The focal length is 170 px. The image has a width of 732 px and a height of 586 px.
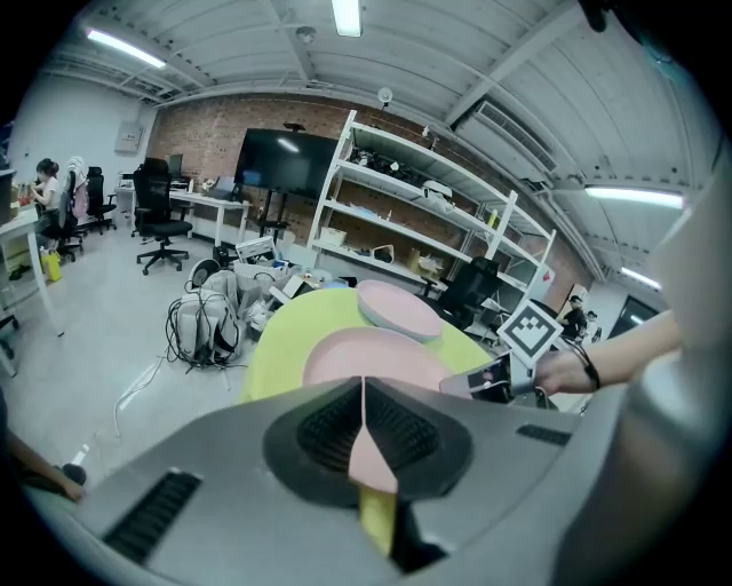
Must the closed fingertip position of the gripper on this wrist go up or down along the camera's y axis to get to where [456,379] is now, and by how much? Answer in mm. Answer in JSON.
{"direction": "down", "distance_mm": 79}

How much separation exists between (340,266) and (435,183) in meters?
1.59

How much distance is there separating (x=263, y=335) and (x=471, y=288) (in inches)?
73.18

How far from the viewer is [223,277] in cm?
94.5

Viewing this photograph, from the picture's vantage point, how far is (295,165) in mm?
1580

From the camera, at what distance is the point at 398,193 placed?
193.8 centimetres

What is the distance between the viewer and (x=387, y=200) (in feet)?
7.01

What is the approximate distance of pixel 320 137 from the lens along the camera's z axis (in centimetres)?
145.7

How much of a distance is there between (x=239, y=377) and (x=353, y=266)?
6.374 feet

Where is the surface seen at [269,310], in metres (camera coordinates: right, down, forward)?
(-0.588, 0.112, 1.001)

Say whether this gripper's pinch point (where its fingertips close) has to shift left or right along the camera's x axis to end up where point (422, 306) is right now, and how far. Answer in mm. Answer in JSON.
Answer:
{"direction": "right", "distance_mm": 179}

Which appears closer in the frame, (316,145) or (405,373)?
(405,373)

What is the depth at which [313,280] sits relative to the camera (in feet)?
5.24

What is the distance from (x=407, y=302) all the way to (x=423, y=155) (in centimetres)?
181.5

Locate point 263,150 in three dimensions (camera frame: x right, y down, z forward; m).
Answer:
(-1.143, -1.636, 1.480)

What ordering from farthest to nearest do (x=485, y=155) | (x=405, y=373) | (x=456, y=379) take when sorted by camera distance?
(x=485, y=155) → (x=405, y=373) → (x=456, y=379)

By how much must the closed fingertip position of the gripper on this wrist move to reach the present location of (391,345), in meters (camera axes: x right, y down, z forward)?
(0.046, 0.045, 0.206)

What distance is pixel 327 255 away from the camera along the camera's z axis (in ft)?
7.81

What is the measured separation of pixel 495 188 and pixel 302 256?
308.1 cm

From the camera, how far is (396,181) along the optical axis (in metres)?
1.49

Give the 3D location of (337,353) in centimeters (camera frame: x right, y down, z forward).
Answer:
(-3.9, 9.4, 25.8)

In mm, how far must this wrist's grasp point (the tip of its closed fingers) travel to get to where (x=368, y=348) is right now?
190

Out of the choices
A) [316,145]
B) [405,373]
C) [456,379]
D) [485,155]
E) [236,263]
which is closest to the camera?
[456,379]

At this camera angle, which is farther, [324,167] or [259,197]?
[259,197]

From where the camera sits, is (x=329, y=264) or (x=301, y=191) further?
(x=329, y=264)

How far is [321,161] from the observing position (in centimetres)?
157.5

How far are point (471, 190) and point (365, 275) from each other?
1.85 metres
